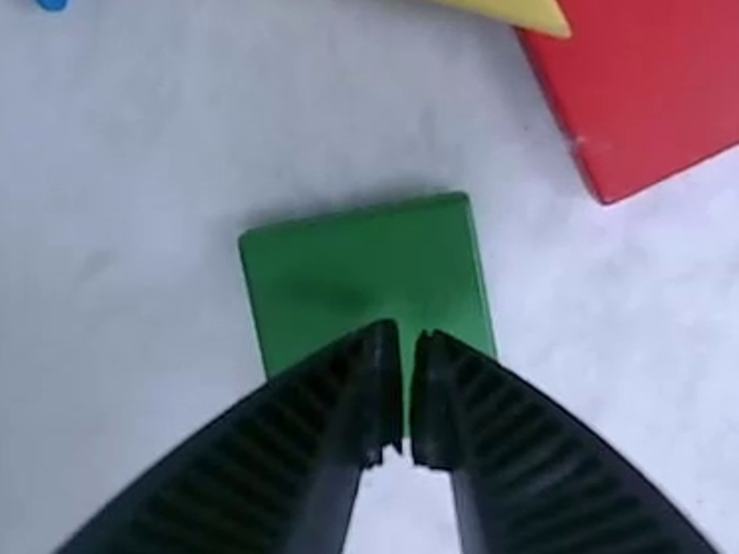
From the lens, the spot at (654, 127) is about 127 mm away.
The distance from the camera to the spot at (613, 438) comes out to 145 mm.
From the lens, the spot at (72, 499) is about 149 mm away.
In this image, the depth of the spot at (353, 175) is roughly 137 mm.
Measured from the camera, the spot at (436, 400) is 116 mm away.
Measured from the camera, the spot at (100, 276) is 141 mm away.
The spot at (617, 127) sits 128 mm from the camera.
